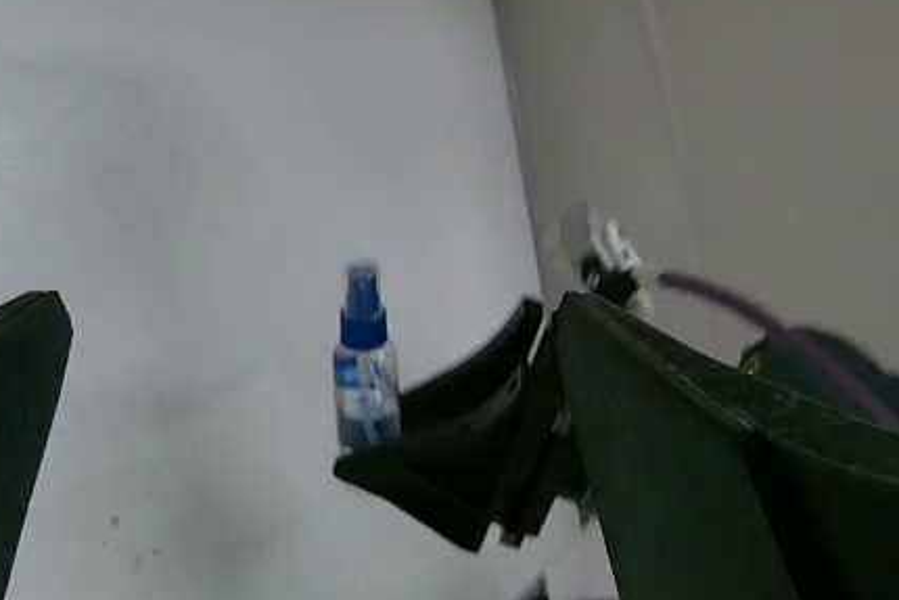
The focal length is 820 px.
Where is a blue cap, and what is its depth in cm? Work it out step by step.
Pixel: (362, 316)
Opposite edges: (364, 262), (364, 348)
Apparent size = 348 - 262 = 86 px
Actual size ~ 4.2 cm
Distance = focal length * actual size / apparent size = 820 * 4.2 / 86 = 40.0 cm
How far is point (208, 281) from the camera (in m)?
0.490
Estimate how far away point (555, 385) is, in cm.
35.8
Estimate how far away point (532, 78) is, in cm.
95.8
